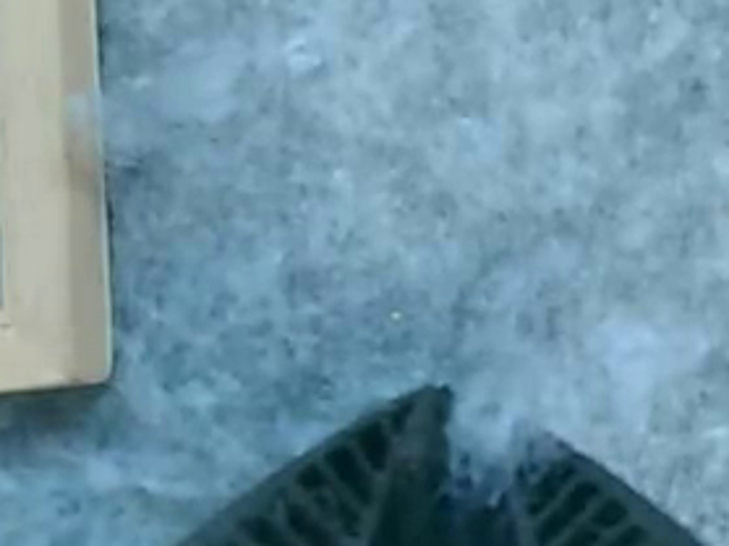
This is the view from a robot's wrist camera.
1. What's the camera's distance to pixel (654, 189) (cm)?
Roughly 13.3 cm.
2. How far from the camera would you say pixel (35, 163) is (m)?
Roughly 0.148 m.
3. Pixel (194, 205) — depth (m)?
Roughly 0.150 m.
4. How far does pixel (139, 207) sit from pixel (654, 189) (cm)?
Roughly 6.4 cm.
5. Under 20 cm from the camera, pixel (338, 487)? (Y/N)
Y.
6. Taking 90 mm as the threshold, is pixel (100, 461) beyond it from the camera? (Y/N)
Y.
